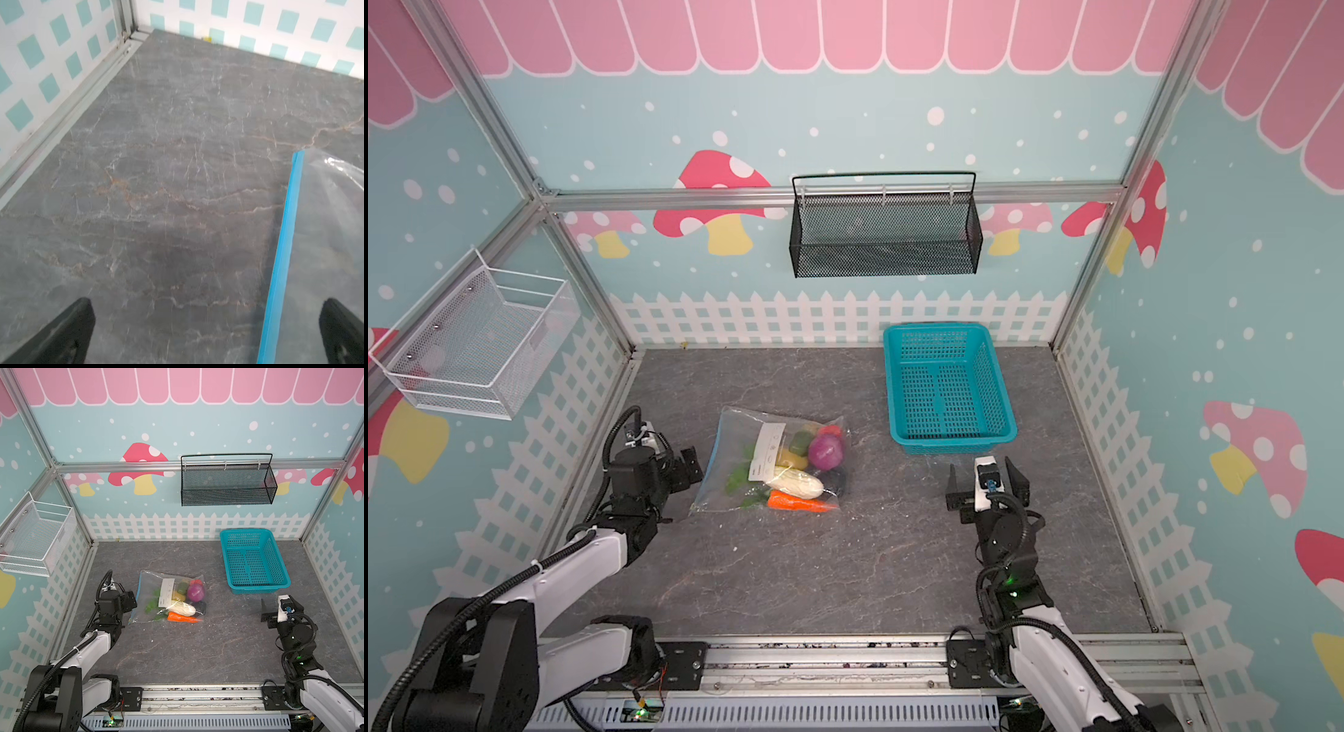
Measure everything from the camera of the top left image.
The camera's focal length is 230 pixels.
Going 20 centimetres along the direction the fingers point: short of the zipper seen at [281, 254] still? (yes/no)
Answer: No.
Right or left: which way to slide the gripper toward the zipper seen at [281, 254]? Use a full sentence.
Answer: The zipper seen at [281, 254] lies to the gripper's right.
